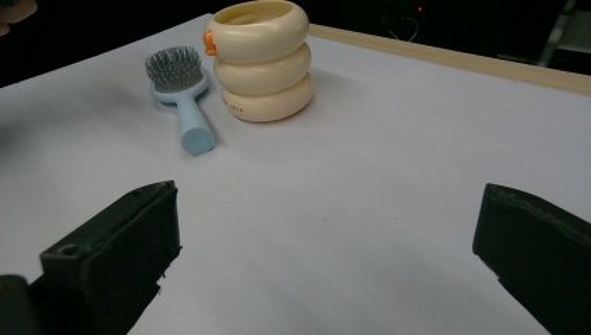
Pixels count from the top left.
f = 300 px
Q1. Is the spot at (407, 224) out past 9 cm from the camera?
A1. Yes

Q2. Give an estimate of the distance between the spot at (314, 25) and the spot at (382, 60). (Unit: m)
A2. 0.25 m

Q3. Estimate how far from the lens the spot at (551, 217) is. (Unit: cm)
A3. 6 cm

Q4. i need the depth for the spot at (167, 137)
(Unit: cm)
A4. 33 cm

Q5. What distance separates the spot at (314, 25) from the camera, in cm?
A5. 59 cm

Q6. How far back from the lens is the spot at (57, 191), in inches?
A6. 11 in

